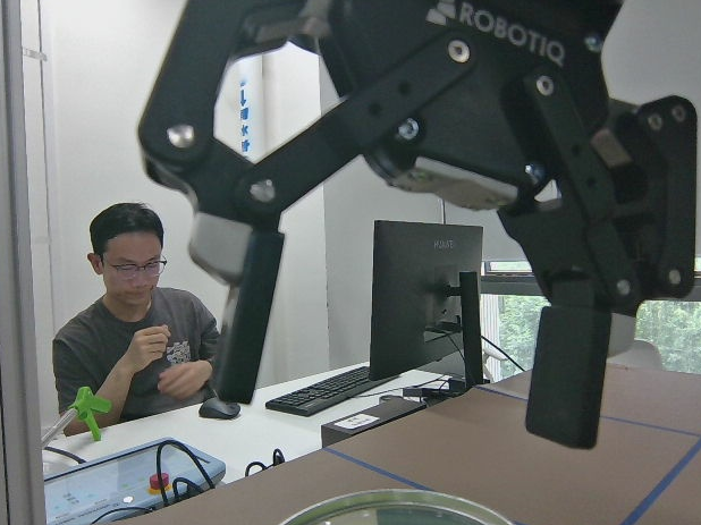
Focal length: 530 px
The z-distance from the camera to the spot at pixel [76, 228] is 2.35 m.
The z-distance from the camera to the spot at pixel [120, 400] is 1.34 m.
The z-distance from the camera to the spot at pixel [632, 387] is 1.02 m.
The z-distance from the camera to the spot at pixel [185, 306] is 1.63 m.
